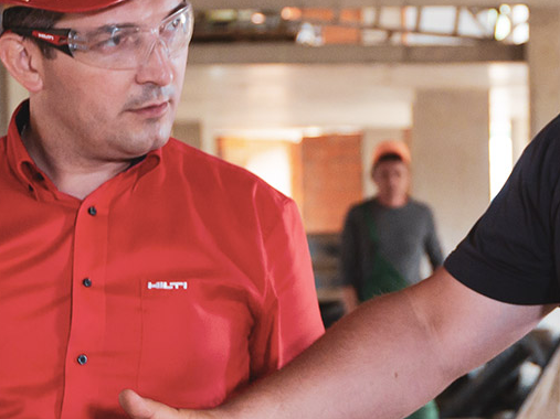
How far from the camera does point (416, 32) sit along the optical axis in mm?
18230

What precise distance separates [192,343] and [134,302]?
106mm

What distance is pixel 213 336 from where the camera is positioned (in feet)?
6.34

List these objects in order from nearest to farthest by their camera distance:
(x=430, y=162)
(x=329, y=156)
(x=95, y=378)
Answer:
(x=95, y=378) → (x=430, y=162) → (x=329, y=156)

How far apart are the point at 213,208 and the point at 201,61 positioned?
17.3 metres

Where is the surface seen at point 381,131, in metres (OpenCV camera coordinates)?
(2.69, -2.05, 33.40)

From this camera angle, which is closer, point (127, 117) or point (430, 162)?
point (127, 117)

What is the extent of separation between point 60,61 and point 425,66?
17.9 meters

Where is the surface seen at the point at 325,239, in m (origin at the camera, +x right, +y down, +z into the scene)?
(0.74, 0.49, 20.43)

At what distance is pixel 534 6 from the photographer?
15.2 m

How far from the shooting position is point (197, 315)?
6.31ft

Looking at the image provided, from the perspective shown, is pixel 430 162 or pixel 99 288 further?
pixel 430 162

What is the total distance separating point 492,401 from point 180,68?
773 cm

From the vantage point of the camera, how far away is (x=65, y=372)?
1.88 metres

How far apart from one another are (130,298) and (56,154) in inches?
11.3

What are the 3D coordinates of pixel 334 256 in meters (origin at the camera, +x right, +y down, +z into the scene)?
(0.81, 0.70, 18.86)

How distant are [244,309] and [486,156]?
21267 mm

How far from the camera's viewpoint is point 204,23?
18947 millimetres

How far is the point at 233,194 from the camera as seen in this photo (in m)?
2.03

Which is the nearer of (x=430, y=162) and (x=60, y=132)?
(x=60, y=132)

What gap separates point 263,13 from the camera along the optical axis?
58.3 ft

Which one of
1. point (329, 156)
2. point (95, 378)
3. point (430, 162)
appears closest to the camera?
point (95, 378)

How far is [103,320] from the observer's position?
1893mm
